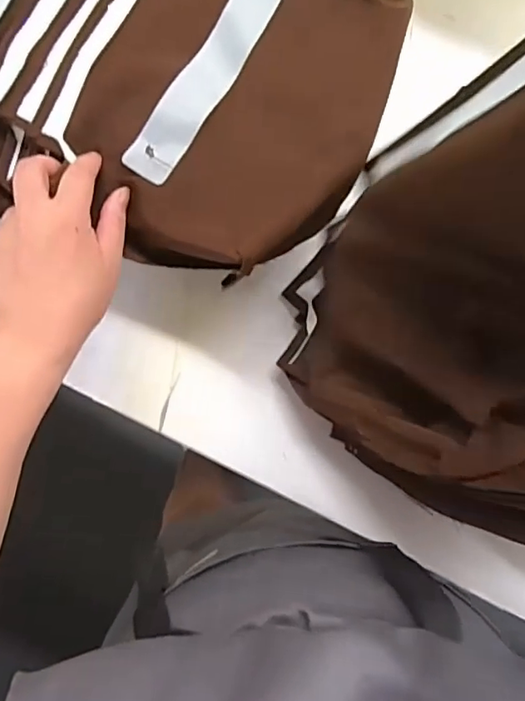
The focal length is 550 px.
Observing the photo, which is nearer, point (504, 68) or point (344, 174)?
point (504, 68)

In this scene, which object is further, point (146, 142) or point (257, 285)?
point (257, 285)

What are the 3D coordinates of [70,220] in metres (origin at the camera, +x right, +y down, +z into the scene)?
(-0.123, -0.083, 0.343)

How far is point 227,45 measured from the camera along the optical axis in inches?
15.67

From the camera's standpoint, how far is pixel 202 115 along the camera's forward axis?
15.52 inches

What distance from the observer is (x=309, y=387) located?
420mm

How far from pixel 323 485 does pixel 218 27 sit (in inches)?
14.49

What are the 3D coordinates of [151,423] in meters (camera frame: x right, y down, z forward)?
(-0.091, 0.059, 0.455)

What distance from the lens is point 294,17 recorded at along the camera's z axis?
15.15 inches

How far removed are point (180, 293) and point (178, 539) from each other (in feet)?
1.012

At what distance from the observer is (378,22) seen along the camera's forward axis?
36.8cm

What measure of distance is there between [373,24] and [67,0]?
0.233 metres

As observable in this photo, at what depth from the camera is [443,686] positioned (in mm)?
232

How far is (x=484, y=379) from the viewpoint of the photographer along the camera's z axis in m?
0.363

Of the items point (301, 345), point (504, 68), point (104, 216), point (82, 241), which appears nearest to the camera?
point (504, 68)

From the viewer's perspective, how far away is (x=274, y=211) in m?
0.372

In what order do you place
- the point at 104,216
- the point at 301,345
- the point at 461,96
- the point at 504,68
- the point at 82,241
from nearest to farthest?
1. the point at 504,68
2. the point at 461,96
3. the point at 82,241
4. the point at 104,216
5. the point at 301,345

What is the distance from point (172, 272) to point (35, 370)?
149 mm

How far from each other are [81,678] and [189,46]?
403 mm

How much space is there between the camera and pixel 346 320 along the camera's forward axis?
15.60 inches

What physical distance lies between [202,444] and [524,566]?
0.276 meters

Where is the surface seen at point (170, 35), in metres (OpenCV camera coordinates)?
(-0.070, -0.241, 0.399)

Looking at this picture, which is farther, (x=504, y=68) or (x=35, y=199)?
(x=35, y=199)
